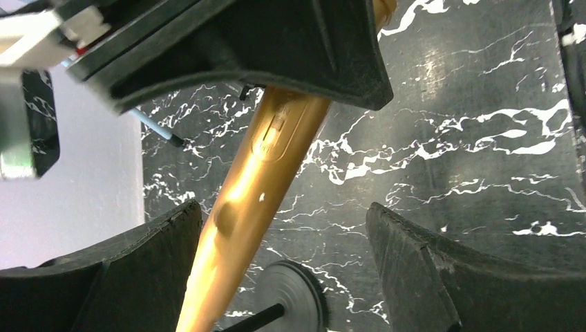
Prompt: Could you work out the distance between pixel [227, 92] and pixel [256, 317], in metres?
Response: 0.329

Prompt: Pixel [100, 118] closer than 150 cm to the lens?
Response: Yes.

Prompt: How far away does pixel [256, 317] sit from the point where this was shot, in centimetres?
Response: 34.2

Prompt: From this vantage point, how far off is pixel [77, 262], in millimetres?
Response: 70

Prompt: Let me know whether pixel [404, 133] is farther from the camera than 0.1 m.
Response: Yes.

